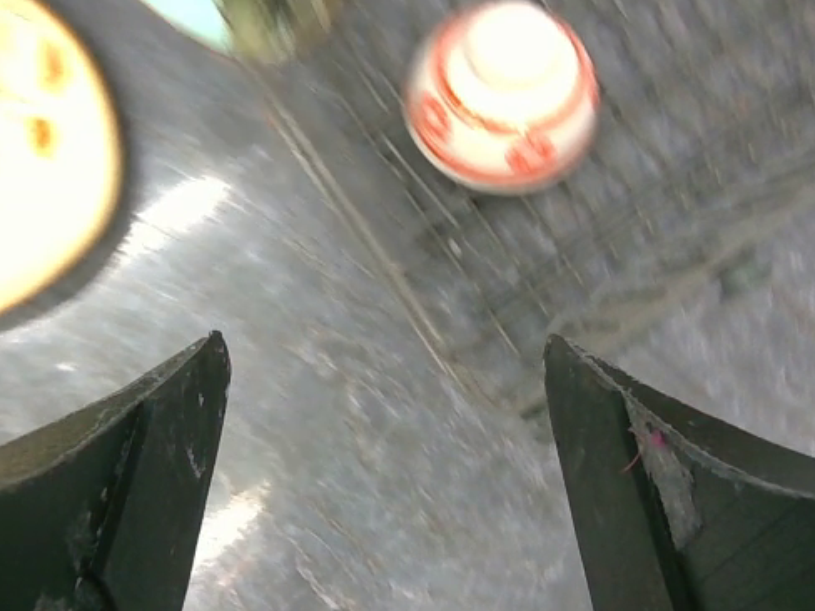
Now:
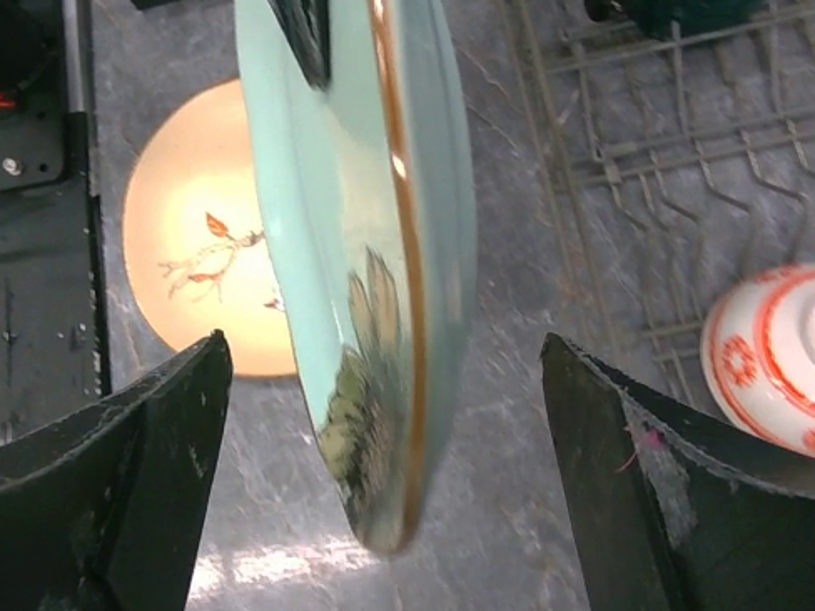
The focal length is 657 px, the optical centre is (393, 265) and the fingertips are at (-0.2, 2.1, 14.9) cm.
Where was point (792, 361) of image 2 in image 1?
[468, 91]
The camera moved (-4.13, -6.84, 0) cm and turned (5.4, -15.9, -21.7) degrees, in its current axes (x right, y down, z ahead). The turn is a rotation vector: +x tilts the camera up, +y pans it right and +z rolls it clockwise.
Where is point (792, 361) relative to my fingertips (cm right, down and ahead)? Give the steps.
Match in image 1: (468, 91)
Lens distortion: small
Corrected for the turn = (468, 91) rotated by (-5.4, 15.9, 21.7) degrees = (710, 221)
Parallax in y = 221 - 361 = -140 px
Pixels from centre = 221 - 265 = -44 px
Depth = (focal length × move down - pixels from centre × move ahead) / parallax = (657 × (-6.84) - (-44) × 0) / (-140) = (-4493.88 - 0) / (-140) = -4493.88 / (-140) = 32.1 cm
Right of the camera ≈ 19.7 cm
Down from the camera ≈ 4.8 cm
From the fingertips = (right, down, depth) - fingertips = (19.7, 4.8, 32.1) - (-0.2, 2.1, 14.9) = (19.9, 2.7, 17.2) cm
Would closing now pinch that exact spot? no
